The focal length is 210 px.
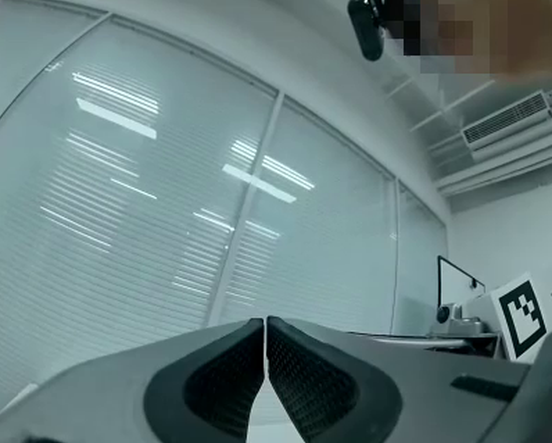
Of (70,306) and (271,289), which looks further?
(271,289)

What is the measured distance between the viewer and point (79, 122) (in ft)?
1.794

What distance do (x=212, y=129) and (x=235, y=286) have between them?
0.671 metres

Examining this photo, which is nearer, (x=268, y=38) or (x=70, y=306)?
(x=70, y=306)

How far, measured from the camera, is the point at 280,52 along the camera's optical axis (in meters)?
1.209

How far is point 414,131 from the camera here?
2105 millimetres

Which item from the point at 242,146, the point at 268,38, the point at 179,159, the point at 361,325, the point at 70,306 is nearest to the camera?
the point at 70,306

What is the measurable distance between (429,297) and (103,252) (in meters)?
2.171

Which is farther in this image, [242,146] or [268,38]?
[268,38]

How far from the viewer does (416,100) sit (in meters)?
1.931

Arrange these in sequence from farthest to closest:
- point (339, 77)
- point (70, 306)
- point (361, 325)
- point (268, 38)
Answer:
point (339, 77), point (268, 38), point (361, 325), point (70, 306)

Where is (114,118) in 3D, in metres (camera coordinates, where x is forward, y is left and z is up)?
(0.626, 0.625, 0.404)

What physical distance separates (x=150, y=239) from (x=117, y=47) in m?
0.972

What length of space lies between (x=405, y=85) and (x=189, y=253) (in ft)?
8.329

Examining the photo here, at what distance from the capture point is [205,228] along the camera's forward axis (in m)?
0.748

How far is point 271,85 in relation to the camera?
1065mm

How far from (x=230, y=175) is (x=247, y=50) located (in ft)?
2.881

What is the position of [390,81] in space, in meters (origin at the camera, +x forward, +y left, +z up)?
(1.835, -1.237, 1.454)

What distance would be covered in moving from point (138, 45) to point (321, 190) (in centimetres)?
123.5

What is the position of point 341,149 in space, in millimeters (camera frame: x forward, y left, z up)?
(1290, -430, 461)

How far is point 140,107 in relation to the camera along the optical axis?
0.693 meters

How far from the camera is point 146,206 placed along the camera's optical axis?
0.646 metres

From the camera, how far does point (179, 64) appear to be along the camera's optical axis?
0.833 m
